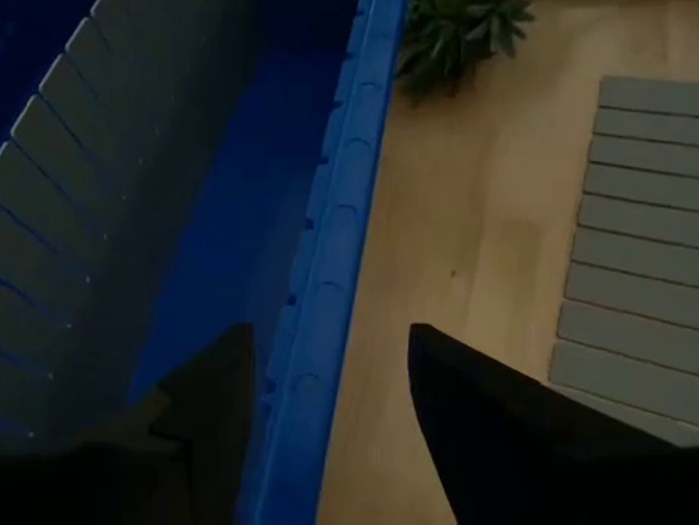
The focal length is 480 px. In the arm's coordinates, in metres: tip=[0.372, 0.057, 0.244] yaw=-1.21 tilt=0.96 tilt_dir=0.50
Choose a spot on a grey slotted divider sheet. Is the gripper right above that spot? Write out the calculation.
Grey slotted divider sheet: pixel (658, 360)
Going straight down, the gripper lands at: (385, 498)
Error right in the image: about 0.183 m
Error up in the image: about 0.074 m
Image right, in the arm's axes = (cos(yaw), sin(yaw)) = (cos(-1.21), sin(-1.21)) = (0.353, -0.936)
Image up, in the arm's axes = (-sin(yaw), cos(yaw)) = (0.936, 0.353)
Move = error right * image right + error up * image up = 0.183 * (0.353, -0.936) + 0.074 * (0.936, 0.353) = (0.134, -0.145) m
Goal = tip + move = (0.372, 0.057) + (0.134, -0.145) = (0.506, -0.088) m
Distance to move = sqrt(0.134^2 + (-0.145)^2) = 0.197 m
Lined up (within 0.02 m)? 0.197 >= 0.02, so no
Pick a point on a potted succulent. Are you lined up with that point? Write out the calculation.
Potted succulent: pixel (462, 26)
Going straight down, the gripper lands at: (385, 498)
Error right in the image: about 0.111 m
Error up in the image: about 0.363 m
Image right, in the arm's axes = (cos(yaw), sin(yaw)) = (cos(-1.21), sin(-1.21)) = (0.353, -0.936)
Image up, in the arm's axes = (-sin(yaw), cos(yaw)) = (0.936, 0.353)
Move = error right * image right + error up * image up = 0.111 * (0.353, -0.936) + 0.363 * (0.936, 0.353) = (0.379, 0.024) m
Goal = tip + move = (0.372, 0.057) + (0.379, 0.024) = (0.751, 0.081) m
Distance to move = sqrt(0.379^2 + 0.024^2) = 0.380 m
Lined up (within 0.02 m)? 0.380 >= 0.02, so no
